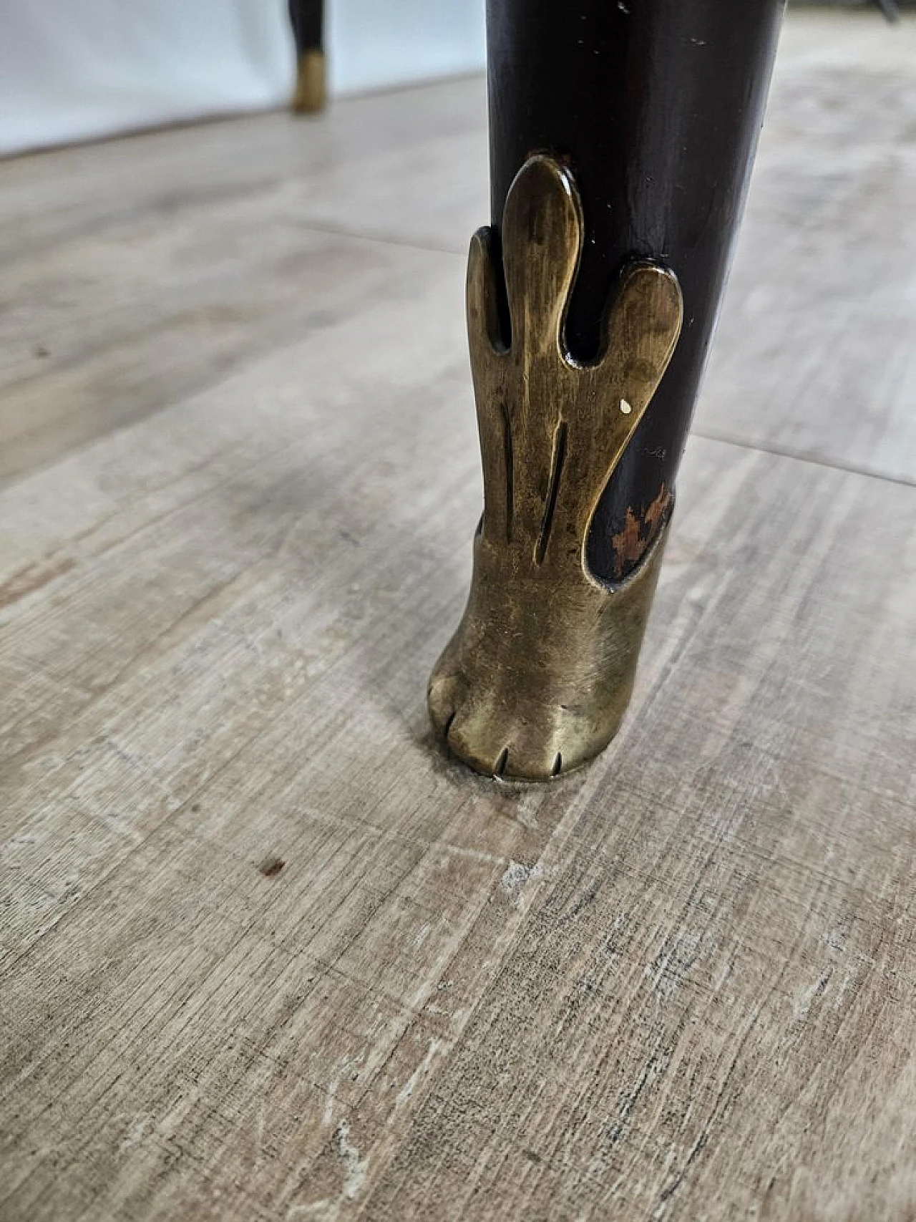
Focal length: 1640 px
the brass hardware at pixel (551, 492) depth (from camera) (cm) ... 22.9
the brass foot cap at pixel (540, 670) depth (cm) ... 24.5
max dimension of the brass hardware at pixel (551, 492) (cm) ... 8.6
